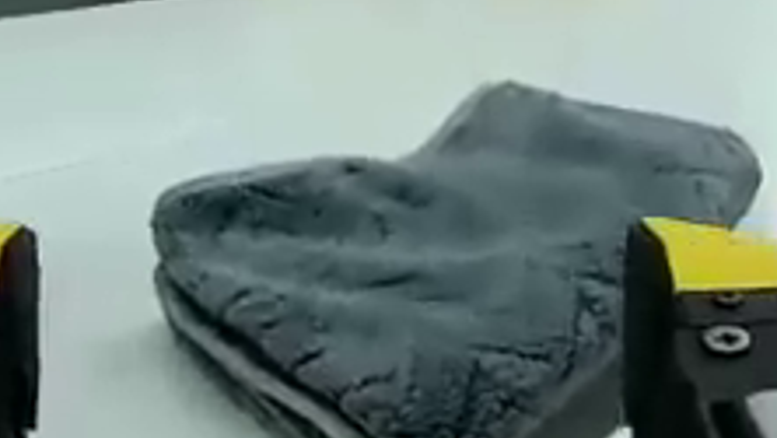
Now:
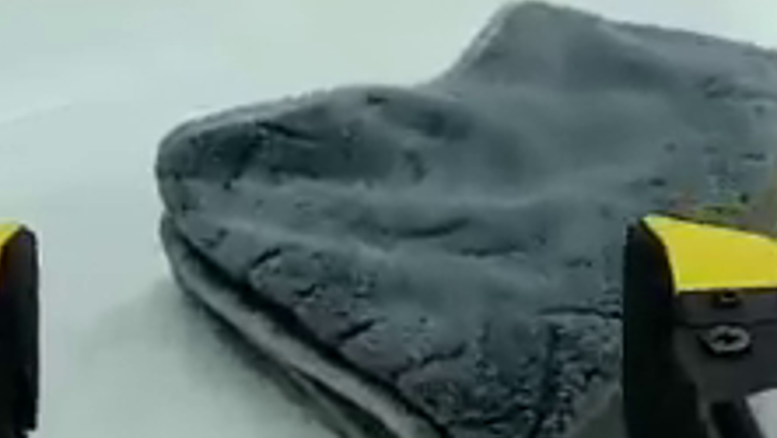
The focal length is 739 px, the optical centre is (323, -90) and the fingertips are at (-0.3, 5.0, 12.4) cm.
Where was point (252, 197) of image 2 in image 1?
[234, 249]
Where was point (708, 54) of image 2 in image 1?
[660, 132]
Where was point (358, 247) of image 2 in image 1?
[320, 292]
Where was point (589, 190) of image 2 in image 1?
[529, 250]
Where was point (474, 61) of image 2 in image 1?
[446, 137]
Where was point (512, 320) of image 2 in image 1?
[441, 353]
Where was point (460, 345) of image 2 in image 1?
[392, 369]
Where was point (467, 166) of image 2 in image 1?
[429, 228]
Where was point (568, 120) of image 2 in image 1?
[524, 189]
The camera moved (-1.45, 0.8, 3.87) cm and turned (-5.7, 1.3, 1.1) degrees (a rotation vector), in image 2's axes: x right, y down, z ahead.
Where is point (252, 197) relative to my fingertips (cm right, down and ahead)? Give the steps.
Match in image 1: (234, 249)
Lens distortion: too large to triangulate
Depth by eye ~ 23.4 cm
Right of the camera ~ -2.4 cm
Down from the camera ~ 9.6 cm
From the fingertips = (right, down, depth) - fingertips = (-2.4, 9.6, 23.4) - (-0.3, 5.0, 12.4) = (-2.1, 4.6, 11.0) cm
If I closed now, would that point be between the fingertips? no
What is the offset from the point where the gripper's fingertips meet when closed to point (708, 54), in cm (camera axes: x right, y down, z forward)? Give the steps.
Match in image 1: (660, 132)
Lens distortion: too large to triangulate
Depth by eye ~ 30.2 cm
Right of the camera ~ 17.7 cm
Down from the camera ~ 6.6 cm
From the fingertips = (right, down, depth) - fingertips = (17.7, 6.6, 30.2) - (-0.3, 5.0, 12.4) = (18.0, 1.6, 17.8) cm
If I closed now, would that point be between the fingertips? no
